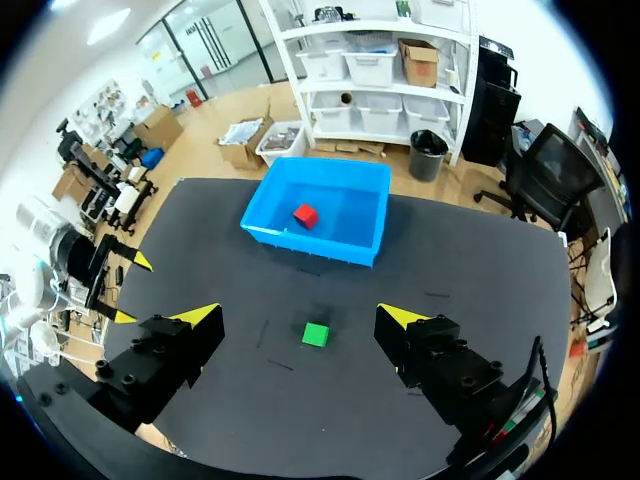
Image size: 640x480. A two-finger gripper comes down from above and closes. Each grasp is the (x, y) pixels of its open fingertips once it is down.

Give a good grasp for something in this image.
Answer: [[301, 330], [335, 338]]

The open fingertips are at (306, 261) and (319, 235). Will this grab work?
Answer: Yes

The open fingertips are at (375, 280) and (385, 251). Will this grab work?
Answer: No

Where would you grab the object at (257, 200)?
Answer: [[298, 259], [309, 233]]

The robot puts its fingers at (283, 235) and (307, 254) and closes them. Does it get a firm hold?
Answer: No

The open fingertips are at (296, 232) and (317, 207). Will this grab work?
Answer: Yes

